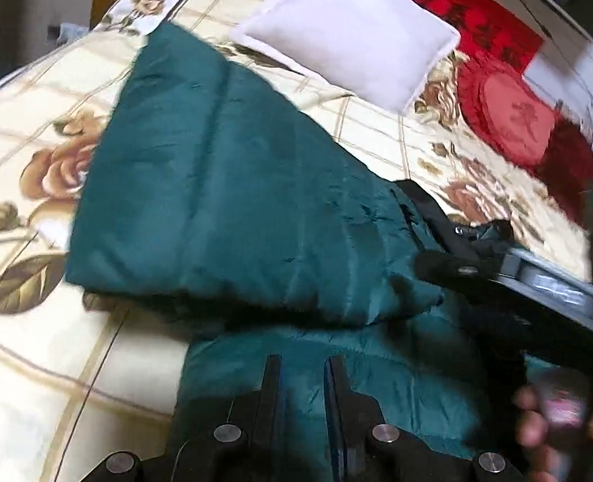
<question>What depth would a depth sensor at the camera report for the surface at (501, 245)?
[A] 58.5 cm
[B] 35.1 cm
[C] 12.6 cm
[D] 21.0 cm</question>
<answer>[B] 35.1 cm</answer>
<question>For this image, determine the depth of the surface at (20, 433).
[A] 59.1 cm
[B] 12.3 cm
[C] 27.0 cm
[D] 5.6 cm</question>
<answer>[B] 12.3 cm</answer>
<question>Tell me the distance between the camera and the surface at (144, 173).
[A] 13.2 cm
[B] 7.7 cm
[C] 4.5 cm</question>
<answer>[A] 13.2 cm</answer>
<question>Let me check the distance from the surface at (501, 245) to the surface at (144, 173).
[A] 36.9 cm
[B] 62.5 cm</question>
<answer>[A] 36.9 cm</answer>
